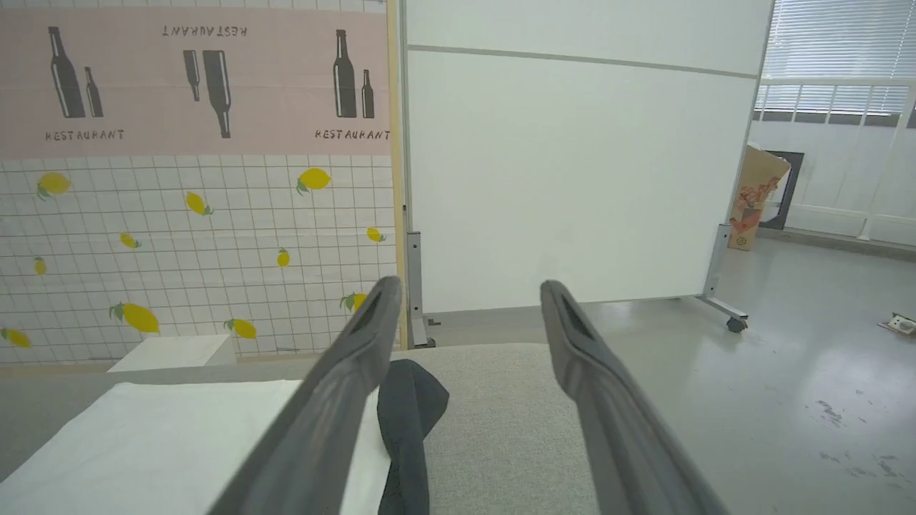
[request] If the robot picked up the plain white board at pixel x=577, y=154 and set it down at the garment at pixel x=411, y=392, would the object move farther from the camera or closer to the camera?
A. farther B. closer
[reply] B
[request] which way must the white cloth at pixel x=144, y=456 travel sideways to end up centred in the photo?
A. left B. right
[reply] B
[request] On screen, must the garment at pixel x=411, y=392 move down or up to reach the plain white board at pixel x=577, y=154?
A. down B. up
[reply] B
